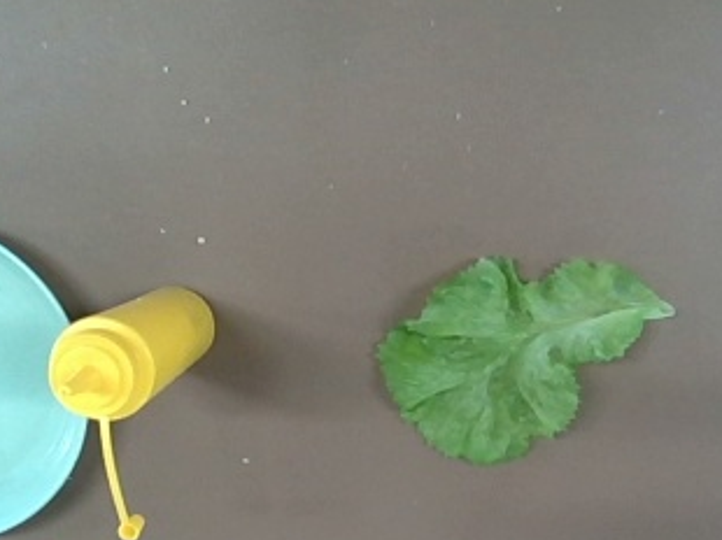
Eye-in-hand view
If the yellow squeeze bottle at pixel column 115, row 357 were mistakenly moved to exactly where the lettuce leaf at pixel column 478, row 368 is, would it shift to the right or left?
right

Which word wrongly describes where the lettuce leaf at pixel column 478, row 368 is relative to the yellow squeeze bottle at pixel column 115, row 357, left or right?
left

